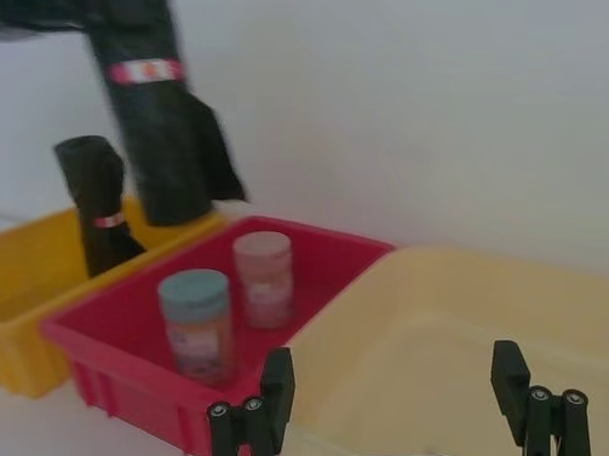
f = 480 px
(1) The yellow bin at (34,261) — depth? Roughly is fine.
Solution: 493 millimeters
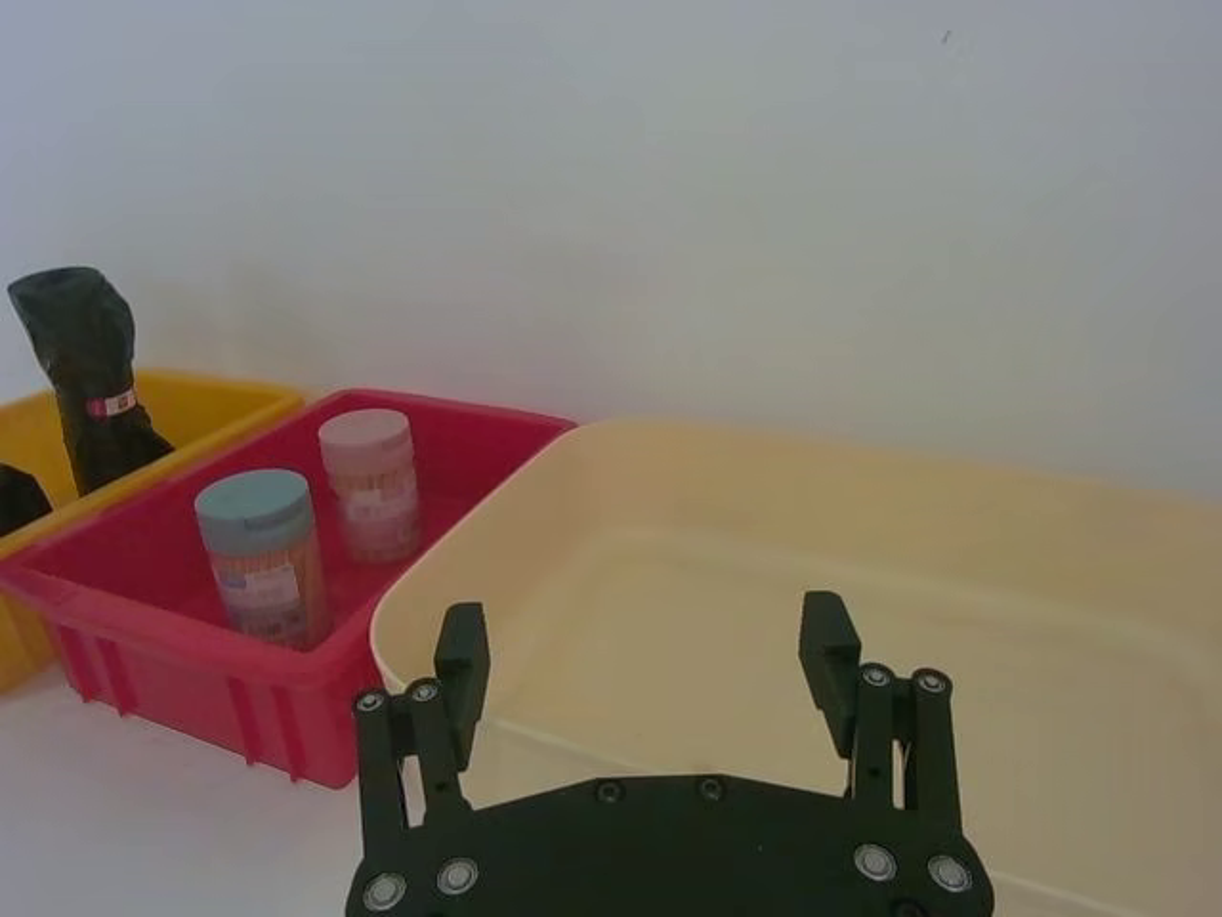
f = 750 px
(2) The garbage bag at (79,323) — depth? Roughly is fine.
Solution: 406 millimeters
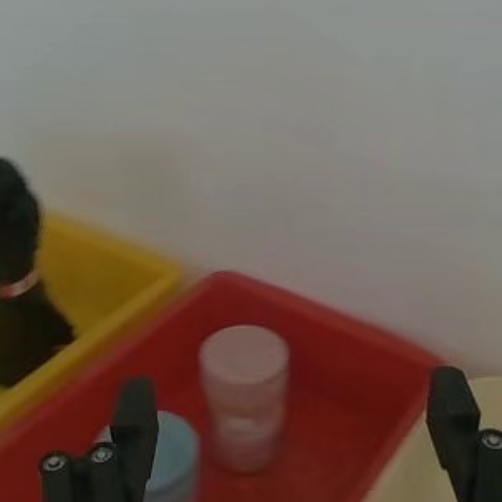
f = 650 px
(3) The pink-lidded jar at (242,358) — depth? Roughly is fine.
Solution: 372 millimeters
